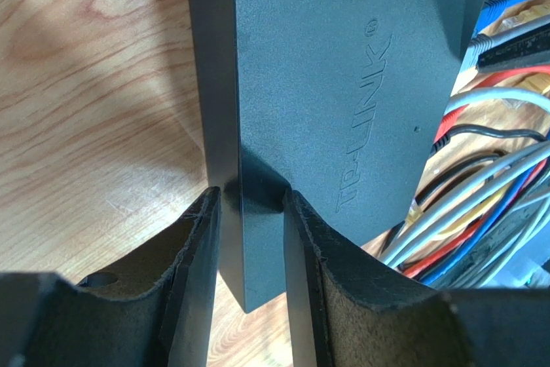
Q: In this wrist-cam shot, is the switch at (330, 32) on the left or the right side of the fingers?
A. right
B. left
A: A
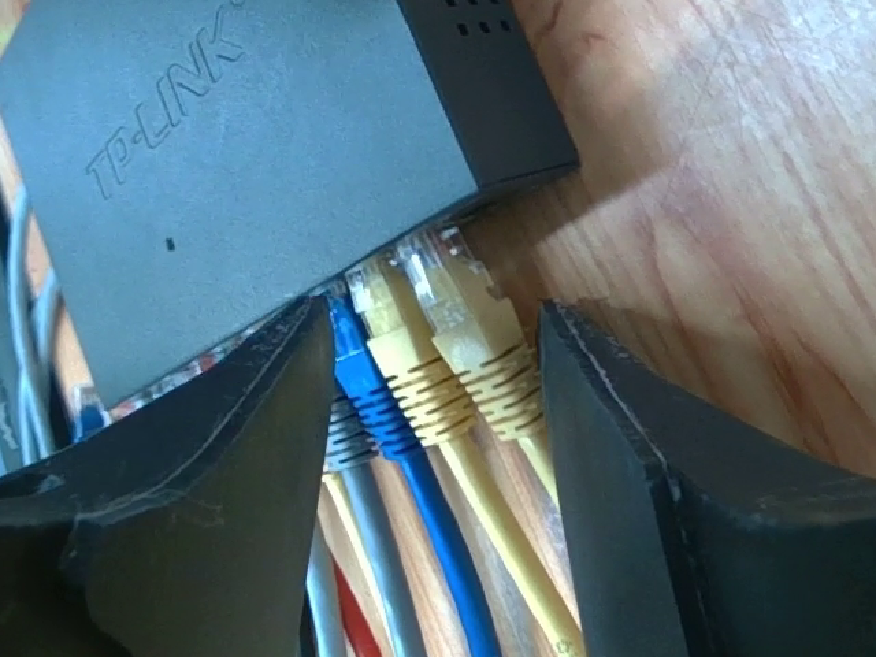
Q: In this wrist-cam shot, is the blue plug at (362, 363) on the left or the right side of the fingers?
A. left
B. right
A: A
